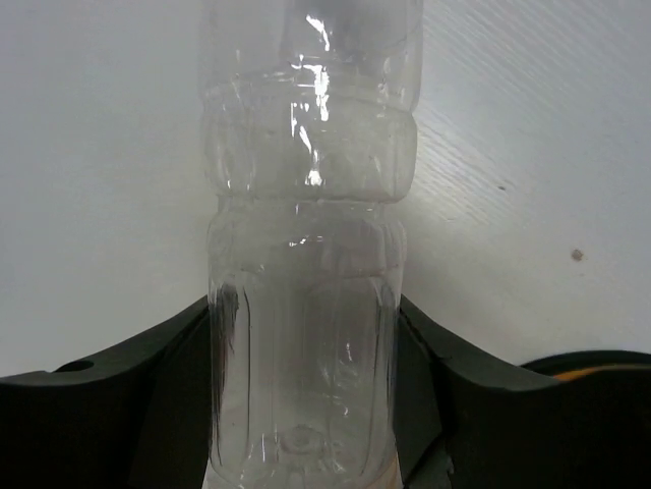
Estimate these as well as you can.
How do the spot at pixel (x=408, y=411) and the spot at pixel (x=440, y=317) compare, which is closer to the camera? Format: JSON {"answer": "spot at pixel (x=408, y=411)"}
How do the spot at pixel (x=535, y=337) and the spot at pixel (x=104, y=372) compare, which is closer to the camera? Format: JSON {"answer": "spot at pixel (x=104, y=372)"}
How do the spot at pixel (x=17, y=209) and the spot at pixel (x=523, y=463) compare, which is closer to the camera? Format: JSON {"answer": "spot at pixel (x=523, y=463)"}
does the spot at pixel (x=467, y=56) exceed 10 centimeters in distance from the camera
Format: JSON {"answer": true}
dist the spot at pixel (x=467, y=56) to the spot at pixel (x=104, y=372) (centimeters)? Format: JSON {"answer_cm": 22.5}
Judging from the image, how far is the spot at pixel (x=440, y=317) from the spot at pixel (x=408, y=411) (centimeters)? Format: JSON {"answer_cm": 14.5}
